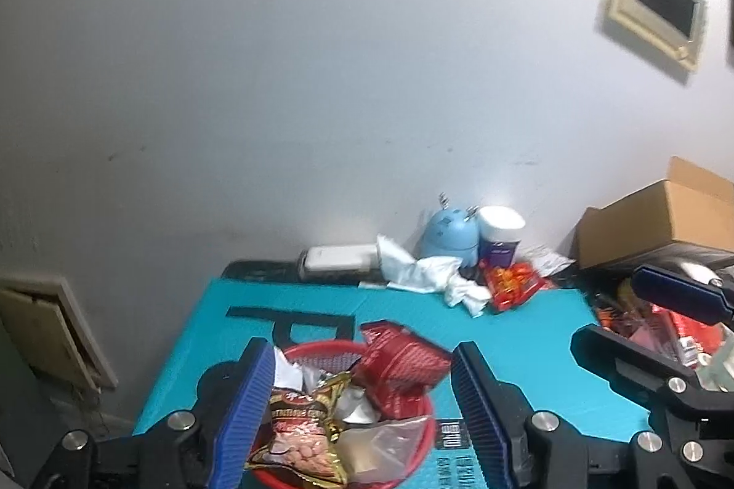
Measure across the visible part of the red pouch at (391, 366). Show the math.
True span ≈ 6.6 cm
Edges: (370, 399), (414, 333)
Span in the image = √((414 - 370)² + (399 - 333)²) = 79 px
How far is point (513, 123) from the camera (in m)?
0.514
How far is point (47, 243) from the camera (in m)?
0.614
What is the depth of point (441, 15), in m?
0.434
